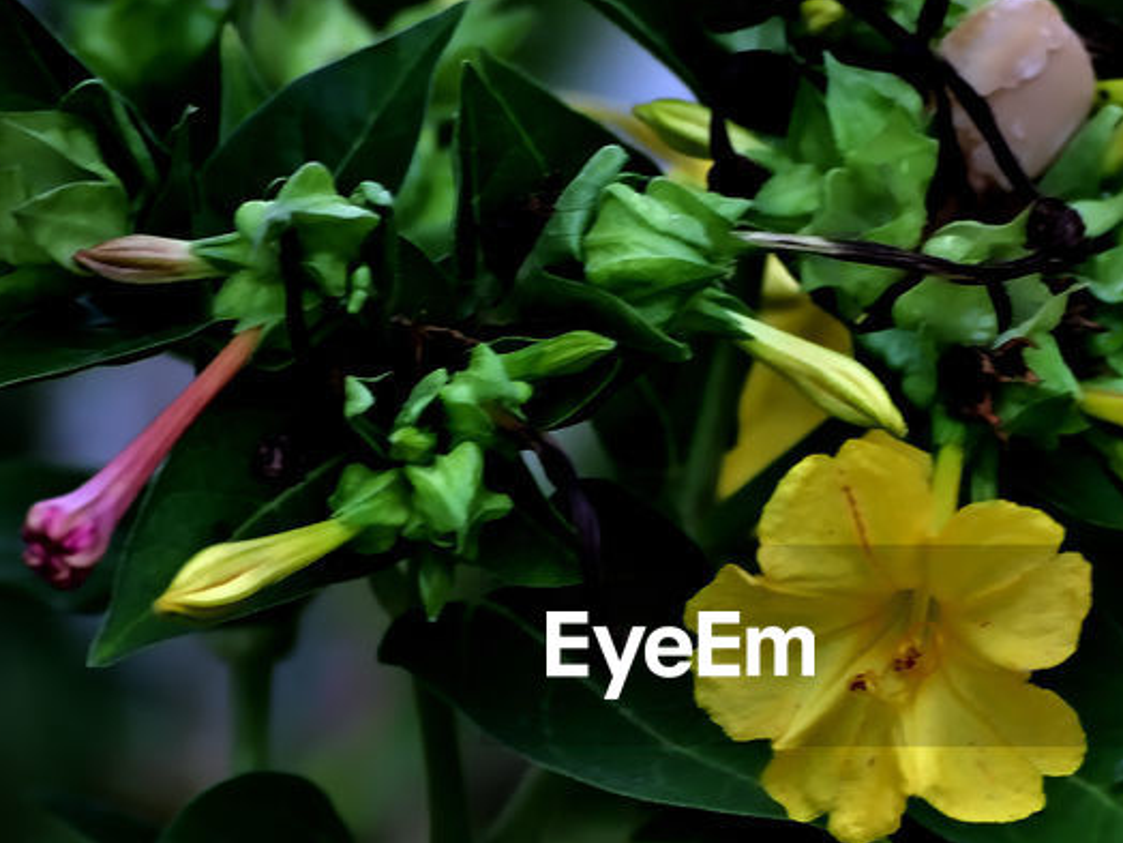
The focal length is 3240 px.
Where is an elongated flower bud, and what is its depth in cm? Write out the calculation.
Location: (125, 479)
Endpoints: (37, 571), (258, 329)
Apparent span = √((258 − 37)² + (571 − 329)²) = 328 px
Physical span ≈ 2.3 cm
Depth = focal length × physical span / apparent span = 3240 × 2.3 / 328 = 22.7 cm
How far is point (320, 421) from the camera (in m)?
0.239
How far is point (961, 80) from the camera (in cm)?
23.9
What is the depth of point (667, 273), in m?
0.229
